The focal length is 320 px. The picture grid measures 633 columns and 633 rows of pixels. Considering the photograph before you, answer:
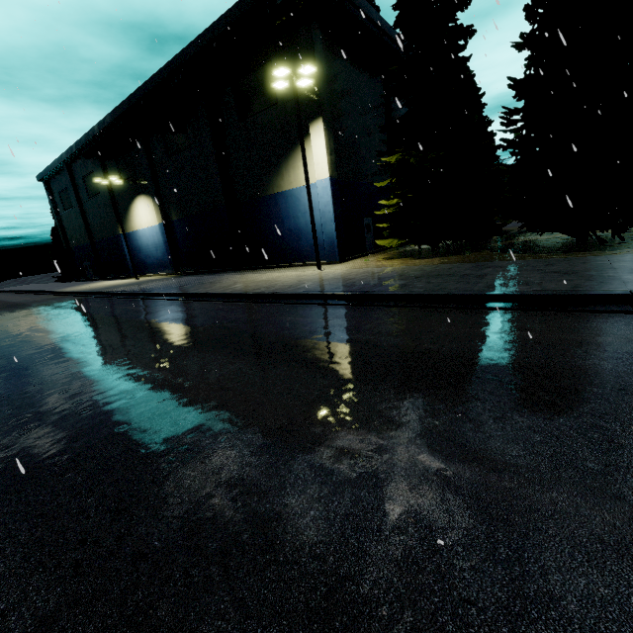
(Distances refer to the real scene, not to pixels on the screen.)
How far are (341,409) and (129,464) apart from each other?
251 centimetres

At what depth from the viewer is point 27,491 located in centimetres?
335

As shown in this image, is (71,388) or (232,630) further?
(71,388)

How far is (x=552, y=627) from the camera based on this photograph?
1690 mm

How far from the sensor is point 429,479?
2.76 m

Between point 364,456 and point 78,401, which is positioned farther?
point 78,401

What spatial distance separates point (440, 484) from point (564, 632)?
109 centimetres

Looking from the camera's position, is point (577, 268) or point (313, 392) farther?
point (577, 268)

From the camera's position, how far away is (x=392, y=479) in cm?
282

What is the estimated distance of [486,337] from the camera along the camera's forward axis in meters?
5.62

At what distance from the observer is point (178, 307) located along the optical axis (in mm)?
13414

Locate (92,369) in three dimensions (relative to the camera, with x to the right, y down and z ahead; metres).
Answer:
(-4.94, 1.17, 6.97)

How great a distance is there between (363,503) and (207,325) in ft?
25.7

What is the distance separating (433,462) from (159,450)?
3042 mm

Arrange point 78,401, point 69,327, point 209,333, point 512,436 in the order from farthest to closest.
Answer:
point 69,327
point 209,333
point 78,401
point 512,436

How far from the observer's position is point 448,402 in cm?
386

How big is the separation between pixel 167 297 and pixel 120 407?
1264 cm

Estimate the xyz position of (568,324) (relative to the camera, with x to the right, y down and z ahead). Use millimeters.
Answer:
(4511, 151, 5672)

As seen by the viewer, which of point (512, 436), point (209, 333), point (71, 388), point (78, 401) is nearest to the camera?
point (512, 436)

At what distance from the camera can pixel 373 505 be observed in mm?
2578

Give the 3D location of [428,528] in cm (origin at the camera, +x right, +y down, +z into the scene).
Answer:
(82, 156, 232)

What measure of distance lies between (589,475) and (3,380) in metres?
10.3

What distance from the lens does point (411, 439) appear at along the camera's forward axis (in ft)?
10.8
